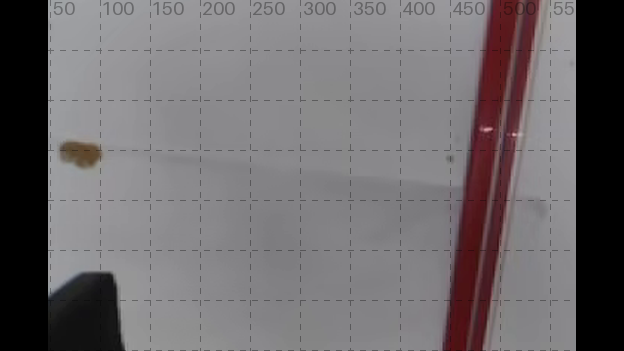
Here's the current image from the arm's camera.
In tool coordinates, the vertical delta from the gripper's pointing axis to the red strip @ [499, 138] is 0.4 inches up.
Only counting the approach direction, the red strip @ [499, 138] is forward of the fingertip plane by 2.3 inches.
